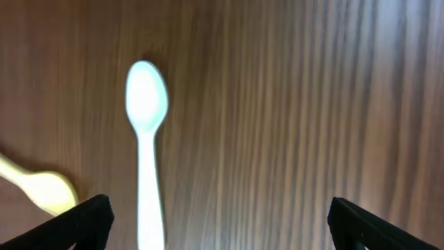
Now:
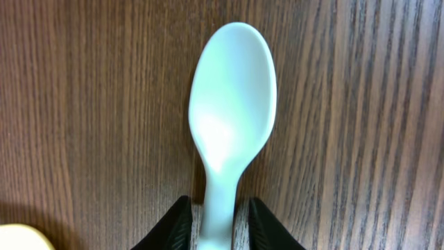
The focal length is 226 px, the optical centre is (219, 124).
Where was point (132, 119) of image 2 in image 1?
[120, 111]
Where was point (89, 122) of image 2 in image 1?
[95, 113]
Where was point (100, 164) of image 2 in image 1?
[100, 137]
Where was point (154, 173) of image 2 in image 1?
[131, 141]
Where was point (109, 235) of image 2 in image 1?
[103, 180]
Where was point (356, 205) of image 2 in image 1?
[234, 154]
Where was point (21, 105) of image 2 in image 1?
[54, 103]
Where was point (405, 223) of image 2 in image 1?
[257, 162]
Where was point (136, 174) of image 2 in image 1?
[121, 142]
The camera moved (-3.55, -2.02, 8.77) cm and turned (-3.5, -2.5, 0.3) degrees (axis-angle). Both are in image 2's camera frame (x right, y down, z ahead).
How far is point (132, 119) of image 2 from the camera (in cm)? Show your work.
Same point in image 1: (120, 111)
Lens distortion: small
Without the rotation = (120, 111) rotated by (3.5, 2.5, -0.3) degrees = (131, 98)
Parallax in y = 98 - 119 = -21 px
Pixels from centre = 98 - 124 = -26 px
Depth = (focal length · move down - pixels from centre · move ahead) / parallax = (226 · (-2.02) - (-26) · 8.77) / (-21) = (-456.52 - (-228.02)) / (-21) = -228.5 / (-21) = 10.9 cm
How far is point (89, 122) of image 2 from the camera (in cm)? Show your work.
Same point in image 1: (95, 113)
Lens distortion: small
Without the rotation = (95, 113) rotated by (3.5, 2.5, -0.3) degrees = (107, 100)
Parallax in y = 100 - 122 = -22 px
Pixels from centre = 100 - 124 = -24 px
Depth = (focal length · move down - pixels from centre · move ahead) / parallax = (226 · (-2.02) - (-24) · 8.77) / (-22) = (-456.52 - (-210.48)) / (-22) = -246.04 / (-22) = 11.2 cm
